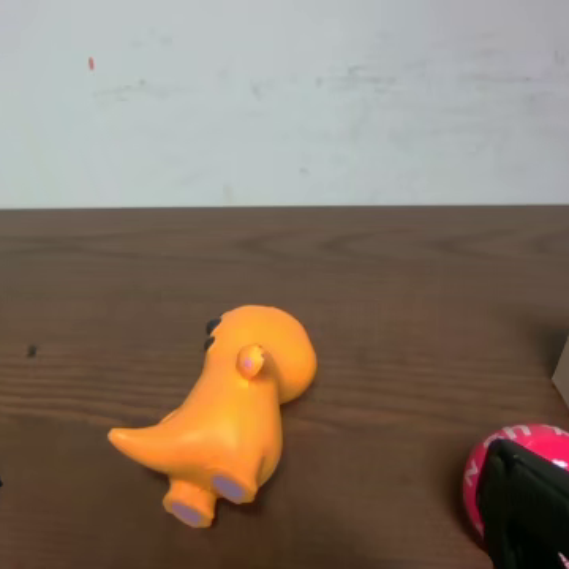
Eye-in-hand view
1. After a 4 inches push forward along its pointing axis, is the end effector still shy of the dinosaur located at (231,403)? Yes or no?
Yes.
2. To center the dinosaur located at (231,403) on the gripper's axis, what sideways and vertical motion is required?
0.1 inches to the right, 3.6 inches down.
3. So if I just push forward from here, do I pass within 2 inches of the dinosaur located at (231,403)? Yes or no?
No.
